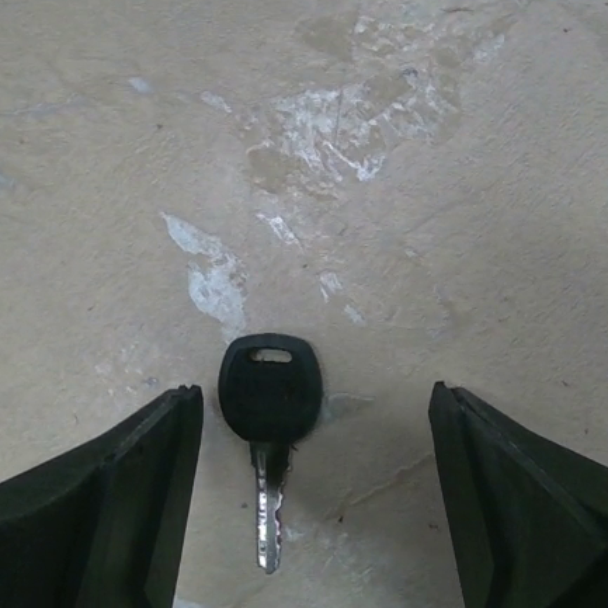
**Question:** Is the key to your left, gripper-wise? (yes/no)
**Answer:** Yes.

